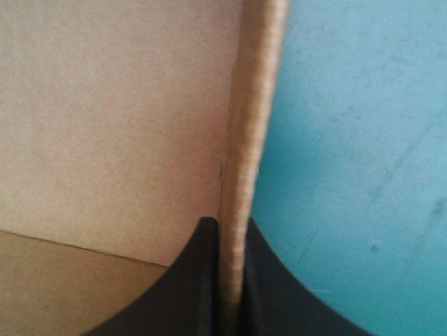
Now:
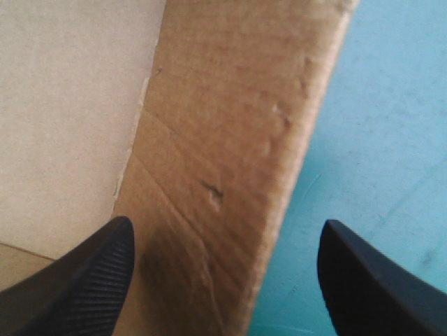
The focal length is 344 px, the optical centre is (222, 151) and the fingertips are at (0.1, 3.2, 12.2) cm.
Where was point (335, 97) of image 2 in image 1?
[328, 52]
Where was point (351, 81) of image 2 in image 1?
[342, 34]
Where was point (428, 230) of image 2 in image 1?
[437, 179]
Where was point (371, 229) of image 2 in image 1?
[378, 183]
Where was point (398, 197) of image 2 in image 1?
[403, 148]
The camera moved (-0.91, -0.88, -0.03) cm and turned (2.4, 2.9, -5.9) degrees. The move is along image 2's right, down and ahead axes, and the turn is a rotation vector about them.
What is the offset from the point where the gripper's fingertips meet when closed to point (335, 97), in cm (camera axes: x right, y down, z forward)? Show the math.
Same point in image 1: (328, 52)
Lens distortion: small
Corrected for the turn = (328, 52) rotated by (-2.4, -2.9, 5.9) degrees = (317, 79)
Shift in x = 317 - 335 = -18 px
Pixels from centre = 317 - 222 = 95 px
Depth = (focal length * move right - pixels from centre * move ahead) / shift = (344 * (-0.91) - 95 * (-0.03)) / (-18) = (-313.04 - (-2.85)) / (-18) = -310.19 / (-18) = 17.2 cm
Right of the camera = (x - centre x) * depth / focal length = (335 - 222) * 17.2 / 344 = 5.6 cm
Down from the camera = (y - centre y) * depth / focal length = (97 - 151) * 17.2 / 344 = -2.7 cm
Offset = (right, down, depth) - fingertips = (5.6, -2.7, 17.2) - (0.1, 3.2, 12.2) = (5.5, -5.9, 5.0) cm
Between the fingers? no
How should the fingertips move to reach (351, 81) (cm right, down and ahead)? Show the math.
Same point in image 1: (342, 34)
Lens distortion: small
Corrected for the turn = (342, 34) rotated by (-2.4, -2.9, 5.9) degrees = (332, 63)
Shift in x = 332 - 351 = -19 px
Pixels from centre = 332 - 222 = 110 px
Depth = (focal length * move right - pixels from centre * move ahead) / shift = (344 * (-0.91) - 110 * (-0.03)) / (-19) = (-313.04 - (-3.3)) / (-19) = -309.74 / (-19) = 16.3 cm
Right of the camera = (x - centre x) * depth / focal length = (351 - 222) * 16.3 / 344 = 6.1 cm
Down from the camera = (y - centre y) * depth / focal length = (81 - 151) * 16.3 / 344 = -3.3 cm
Offset = (right, down, depth) - fingertips = (6.1, -3.3, 16.3) - (0.1, 3.2, 12.2) = (6.0, -6.5, 4.1) cm
Between the fingers? no
